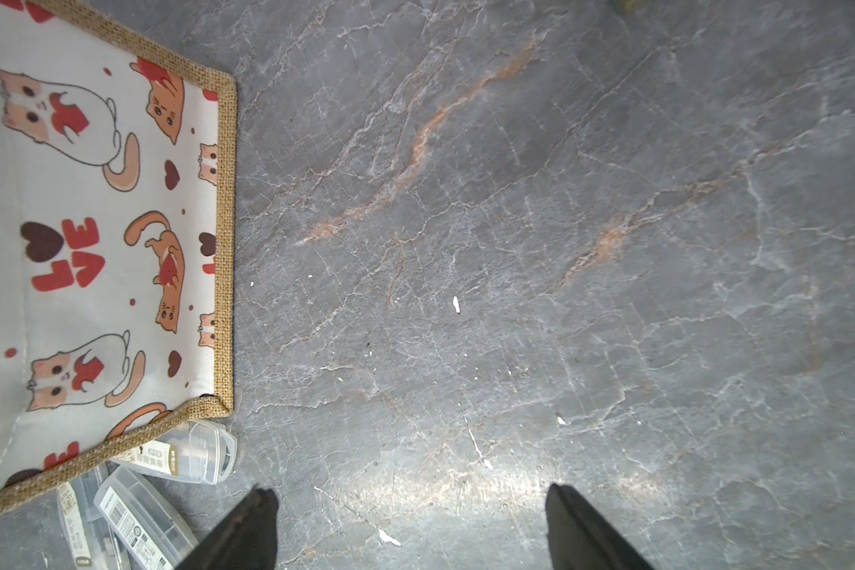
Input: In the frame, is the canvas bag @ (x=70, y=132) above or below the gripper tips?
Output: above
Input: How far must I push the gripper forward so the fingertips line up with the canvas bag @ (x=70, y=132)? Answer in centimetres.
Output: 10.8 centimetres
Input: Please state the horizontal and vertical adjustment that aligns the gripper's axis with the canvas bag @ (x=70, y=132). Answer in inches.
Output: 5.9 inches to the left / 3.0 inches up
